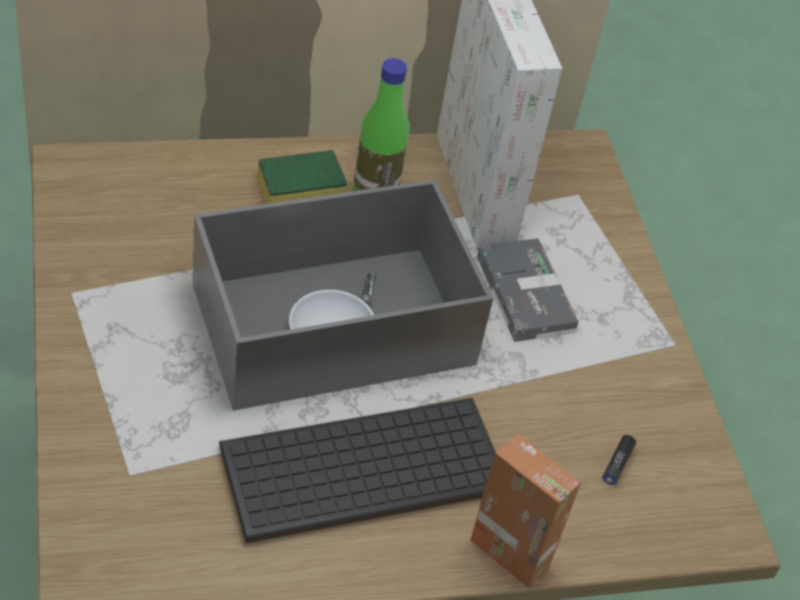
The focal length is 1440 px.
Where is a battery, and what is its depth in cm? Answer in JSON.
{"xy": [619, 459], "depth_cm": 164.0}
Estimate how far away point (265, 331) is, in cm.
172.2
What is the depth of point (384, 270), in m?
1.813
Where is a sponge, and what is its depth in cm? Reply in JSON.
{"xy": [300, 176], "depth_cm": 186.3}
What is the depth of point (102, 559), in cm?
149.4
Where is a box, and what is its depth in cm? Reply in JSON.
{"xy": [497, 113], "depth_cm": 173.0}
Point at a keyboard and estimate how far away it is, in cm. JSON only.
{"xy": [357, 468], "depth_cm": 158.7}
